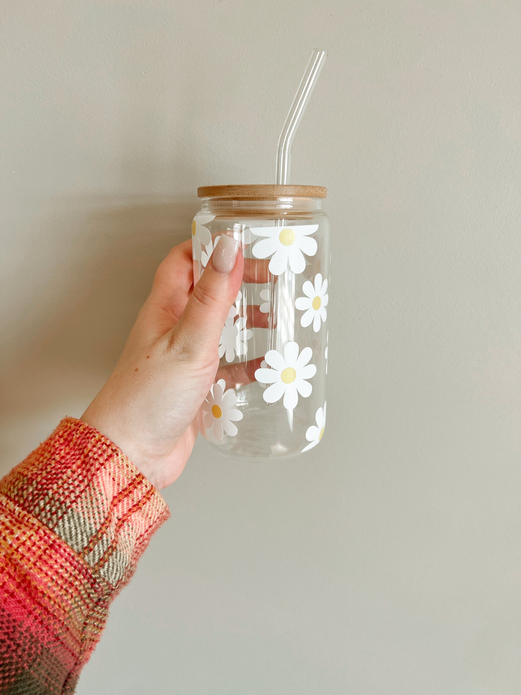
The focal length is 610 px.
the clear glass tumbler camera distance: 13 in
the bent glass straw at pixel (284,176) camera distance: 13 in
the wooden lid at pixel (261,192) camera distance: 12 in
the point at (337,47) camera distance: 13 in
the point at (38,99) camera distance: 14 in
